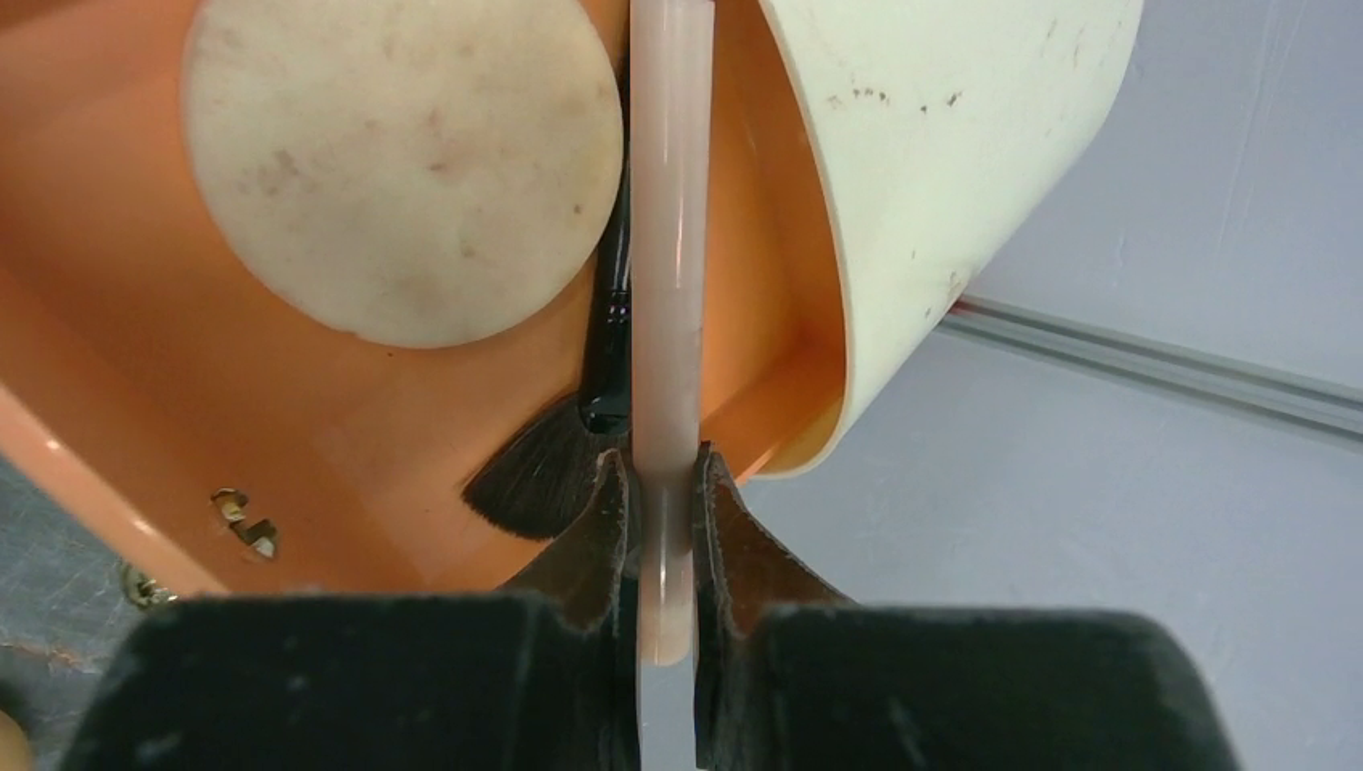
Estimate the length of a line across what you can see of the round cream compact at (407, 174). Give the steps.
Actual size ≈ 8.7 cm
Edges: (193, 174), (618, 174)
Size in the image = 618 − 193 = 425 px
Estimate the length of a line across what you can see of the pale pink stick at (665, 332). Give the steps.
Actual size ≈ 1.2 cm
Edges: (632, 332), (699, 332)
Size in the image = 699 − 632 = 67 px
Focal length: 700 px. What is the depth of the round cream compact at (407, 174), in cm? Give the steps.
Distance = focal length × actual size ÷ size in the image = 700 × 8.7 ÷ 425 = 14.3 cm
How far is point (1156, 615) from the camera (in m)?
0.430
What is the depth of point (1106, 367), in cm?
55.9
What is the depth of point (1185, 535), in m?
0.456
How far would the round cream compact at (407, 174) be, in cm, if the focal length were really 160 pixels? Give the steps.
Distance = focal length × actual size ÷ size in the image = 160 × 8.7 ÷ 425 = 3.3 cm
